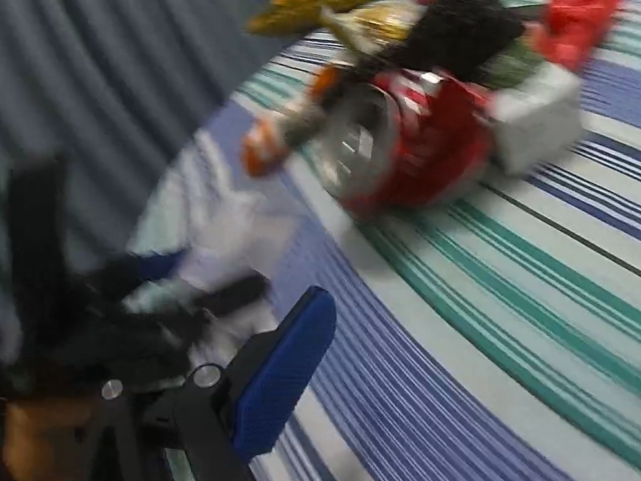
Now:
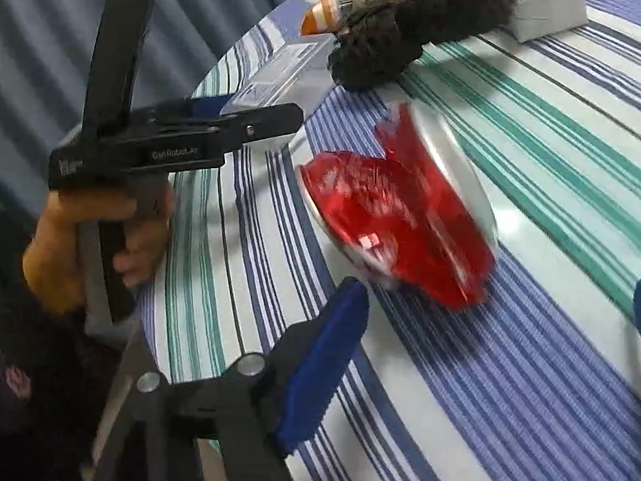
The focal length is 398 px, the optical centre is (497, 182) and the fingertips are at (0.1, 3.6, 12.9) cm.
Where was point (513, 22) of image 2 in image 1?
[501, 152]
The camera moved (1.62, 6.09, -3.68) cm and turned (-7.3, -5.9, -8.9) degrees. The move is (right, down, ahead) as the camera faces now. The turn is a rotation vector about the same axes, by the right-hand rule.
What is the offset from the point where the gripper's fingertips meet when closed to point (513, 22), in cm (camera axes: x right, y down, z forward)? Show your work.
Same point in image 1: (501, 152)
Lens distortion: too large to triangulate
Estimated depth ~ 22.7 cm
Right of the camera ~ 1.0 cm
Down from the camera ~ -9.7 cm
From the fingertips = (right, down, depth) - fingertips = (1.0, -9.7, 22.7) - (0.1, 3.6, 12.9) = (0.9, -13.3, 9.8) cm
Between the fingers? no
